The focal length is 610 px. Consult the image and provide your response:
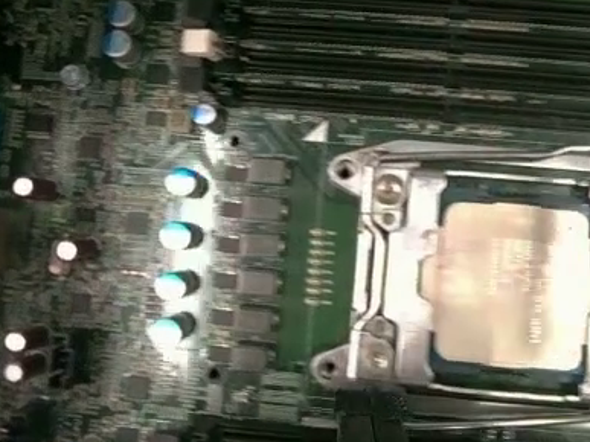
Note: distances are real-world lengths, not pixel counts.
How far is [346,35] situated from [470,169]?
5.3cm

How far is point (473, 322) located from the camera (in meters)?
0.16

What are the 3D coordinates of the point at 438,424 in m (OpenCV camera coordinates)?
(0.040, 0.056, 0.168)

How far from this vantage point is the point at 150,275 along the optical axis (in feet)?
0.59

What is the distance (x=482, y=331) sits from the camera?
0.16m

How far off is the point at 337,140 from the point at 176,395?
86 millimetres

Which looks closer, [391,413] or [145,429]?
[391,413]

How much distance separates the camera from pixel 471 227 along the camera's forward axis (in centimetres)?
16.2

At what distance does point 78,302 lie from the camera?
0.18 meters

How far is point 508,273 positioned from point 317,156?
6.2 cm

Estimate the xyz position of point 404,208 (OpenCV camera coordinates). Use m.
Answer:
(0.031, -0.004, 0.168)

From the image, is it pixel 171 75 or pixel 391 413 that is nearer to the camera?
pixel 391 413

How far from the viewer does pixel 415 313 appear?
0.16m

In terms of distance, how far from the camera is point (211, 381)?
0.580ft

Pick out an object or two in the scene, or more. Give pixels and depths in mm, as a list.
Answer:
- cpu (517, 284): 160 mm

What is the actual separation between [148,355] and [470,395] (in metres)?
0.09

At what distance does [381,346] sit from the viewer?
0.17m
